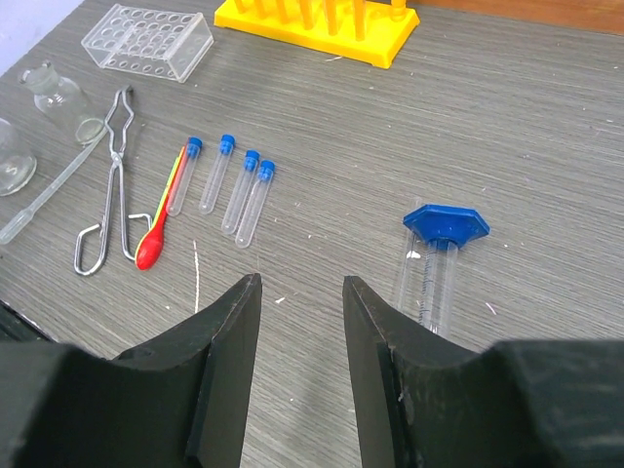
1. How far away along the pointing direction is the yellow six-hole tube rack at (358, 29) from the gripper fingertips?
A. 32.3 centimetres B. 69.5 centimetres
A
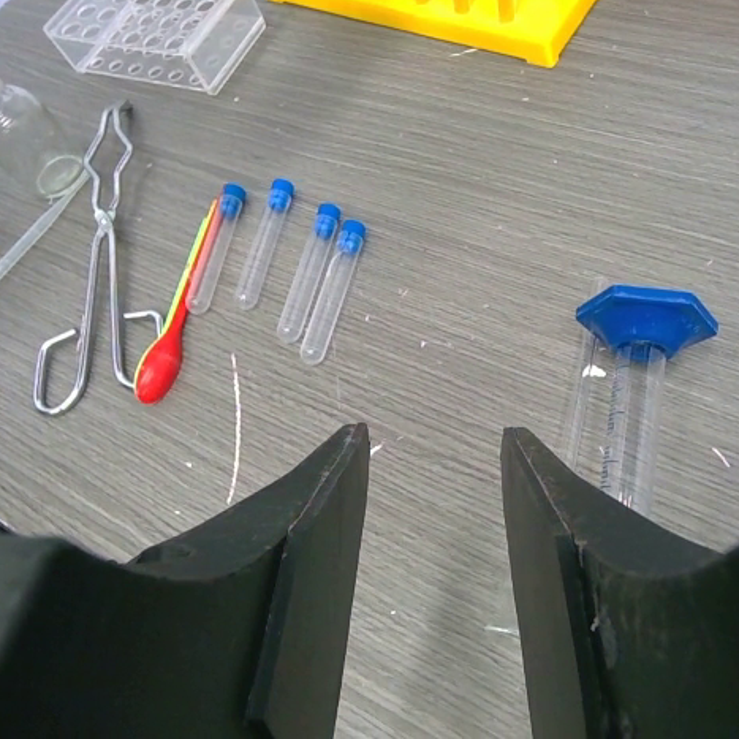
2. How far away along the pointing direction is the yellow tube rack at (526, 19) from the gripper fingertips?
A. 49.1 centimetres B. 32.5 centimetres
B
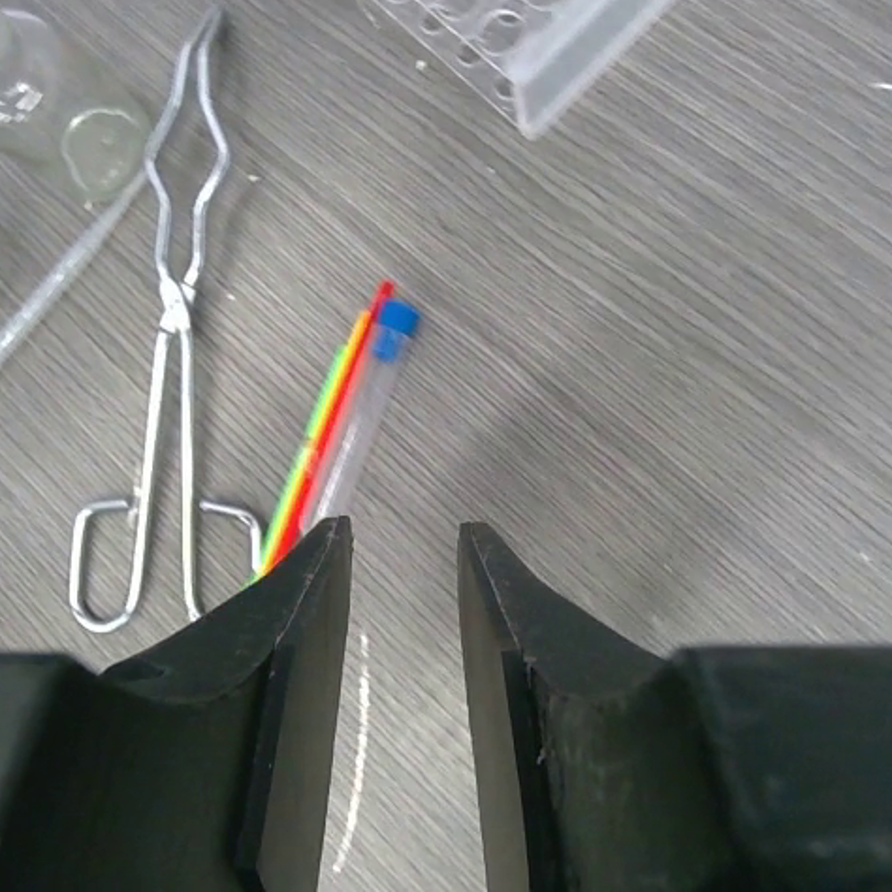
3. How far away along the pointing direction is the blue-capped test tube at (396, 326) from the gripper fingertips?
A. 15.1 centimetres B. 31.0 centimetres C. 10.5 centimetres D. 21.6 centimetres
C
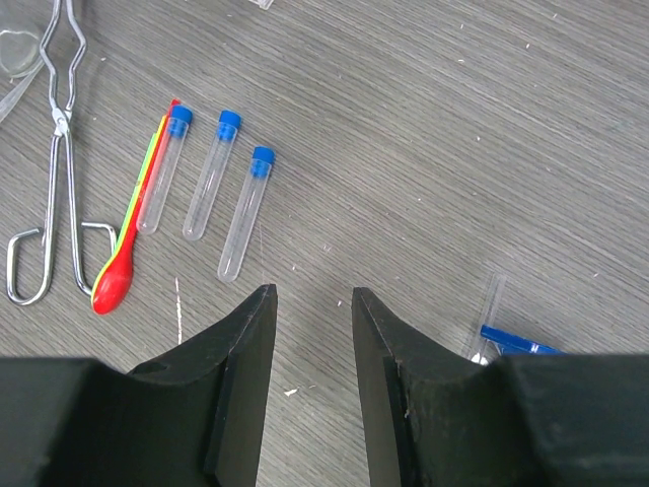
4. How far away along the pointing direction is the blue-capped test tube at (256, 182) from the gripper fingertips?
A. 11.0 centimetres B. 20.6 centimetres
A
